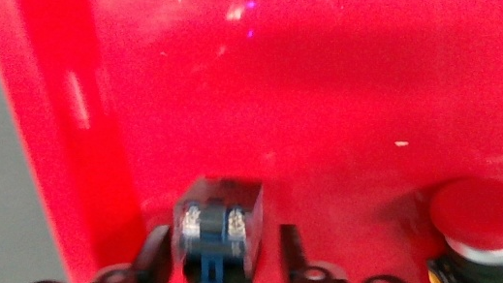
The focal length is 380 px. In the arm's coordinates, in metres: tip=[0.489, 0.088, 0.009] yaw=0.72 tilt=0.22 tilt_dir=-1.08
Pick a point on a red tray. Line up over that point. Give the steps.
Red tray: pixel (344, 45)
Where the gripper would land: (225, 261)
Error right in the image ≈ 0.049 m
Error up in the image ≈ 0.092 m
Image right, in the arm's axes = (cos(yaw), sin(yaw)) = (cos(0.72), sin(0.72)) = (0.752, 0.659)
Image up, in the arm's axes = (-sin(yaw), cos(yaw)) = (-0.659, 0.752)
Move = error right · image right + error up · image up = 0.049 · (0.752, 0.659) + 0.092 · (-0.659, 0.752) = (-0.024, 0.101) m
New position = tip + move = (0.489, 0.088) + (-0.024, 0.101) = (0.465, 0.189) m
Length of the move = √((-0.024)² + 0.101²) = 0.104 m
Lined up before the move (within 0.02 m)? 0.104 ≥ 0.02, so no
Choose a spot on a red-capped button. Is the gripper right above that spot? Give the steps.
Red-capped button: pixel (482, 212)
Where the gripper would land: (225, 261)
Error right in the image ≈ 0.105 m
Error up in the image ≈ 0.025 m
Image right, in the arm's axes = (cos(yaw), sin(yaw)) = (cos(0.72), sin(0.72)) = (0.752, 0.659)
Image up, in the arm's axes = (-sin(yaw), cos(yaw)) = (-0.659, 0.752)
Move = error right · image right + error up · image up = 0.105 · (0.752, 0.659) + 0.025 · (-0.659, 0.752) = (0.062, 0.088) m
New position = tip + move = (0.489, 0.088) + (0.062, 0.088) = (0.551, 0.176) m
Length of the move = √(0.062² + 0.088²) = 0.108 m
Lined up (within 0.02 m)? 0.108 ≥ 0.02, so no
